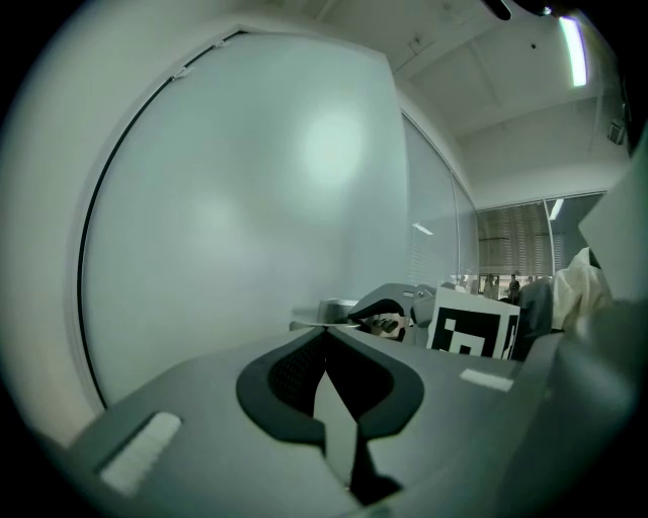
Query: Camera-to-point at (442, 207) range in cm? Leave out the unit.
Result: 94.1
Query: What is the direct line distance between the point at (442, 207) and the point at (345, 123) in cm? Leave out the unit.
Result: 90.8
Query: Do you think the point at (345, 123) or the point at (243, 297) is closer to the camera?
Result: point at (243, 297)
Query: Are the camera and the point at (339, 283) less than 100 centimetres apart?
Result: Yep.
Query: What's the depth of the point at (447, 152) in this frame in cm? Leave out the unit.
Result: 110.2
Query: What depth does the camera see the point at (332, 205) at in cm? Leave out the unit.
Result: 49.7
